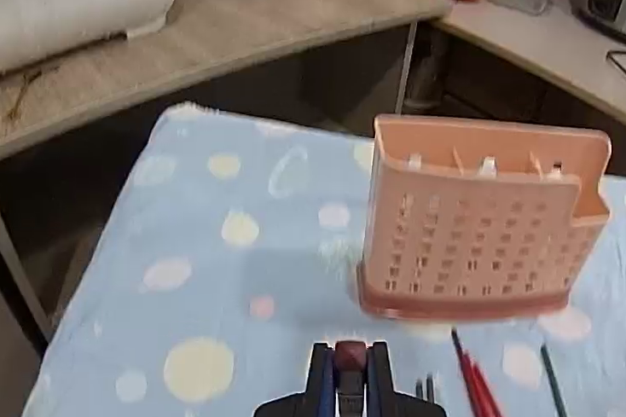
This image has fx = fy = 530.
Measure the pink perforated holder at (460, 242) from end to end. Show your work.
Physical size ~ 15.8 cm
Edge pixels: (477, 319), (494, 123)
Apparent size = sqrt((494 - 477)**2 + (319 - 123)**2) = 197 px
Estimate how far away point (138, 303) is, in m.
0.39
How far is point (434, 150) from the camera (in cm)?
39.1
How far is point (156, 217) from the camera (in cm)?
46.2
